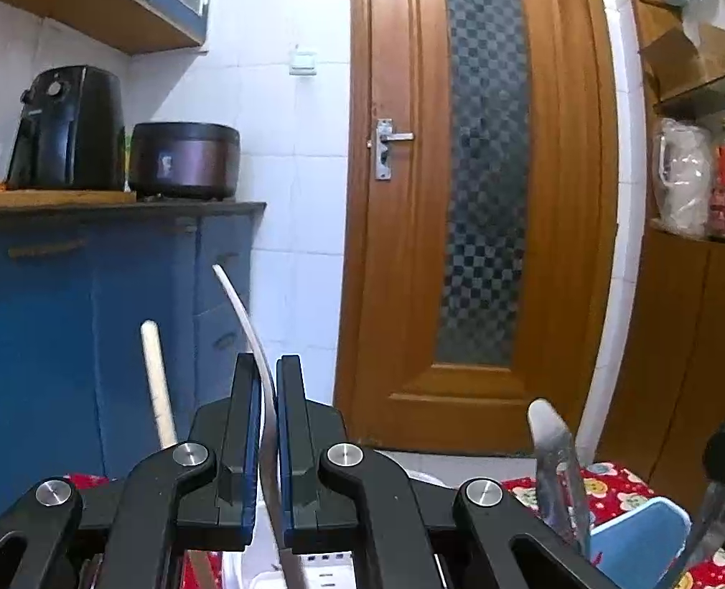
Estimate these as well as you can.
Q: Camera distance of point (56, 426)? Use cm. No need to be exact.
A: Roughly 53 centimeters.
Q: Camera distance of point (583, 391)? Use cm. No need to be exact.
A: Roughly 136 centimeters.
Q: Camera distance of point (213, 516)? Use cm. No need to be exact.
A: Roughly 7 centimeters.
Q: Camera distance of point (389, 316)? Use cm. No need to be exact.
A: Roughly 136 centimeters.
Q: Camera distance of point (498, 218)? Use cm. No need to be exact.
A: Roughly 129 centimeters.
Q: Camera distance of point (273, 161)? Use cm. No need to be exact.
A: Roughly 132 centimeters.
